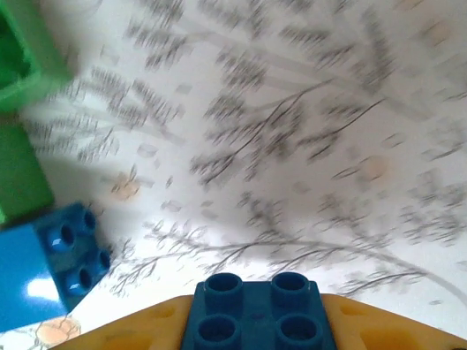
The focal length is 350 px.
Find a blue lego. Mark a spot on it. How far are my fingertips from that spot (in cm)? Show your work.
Where the fingertips would meet: at (257, 313), depth ≈ 9.3 cm
Blue lego: at (259, 337), depth ≈ 7.4 cm
Ahead = object depth - fingertip depth = 7.4 - 9.3 = -1.9 cm
Right of the fingertips ≈ 0.0 cm
Down from the fingertips ≈ -0.2 cm
Total distance = sqrt(ahead^2 + right^2 + down^2) = sqrt((-1.9)^2 + 0.0^2 + (-0.2)^2) = 1.9 cm
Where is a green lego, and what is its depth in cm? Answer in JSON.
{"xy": [8, 186], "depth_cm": 11.2}
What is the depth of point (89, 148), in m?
0.132
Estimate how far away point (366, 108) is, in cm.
13.0
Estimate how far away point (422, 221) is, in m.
0.138
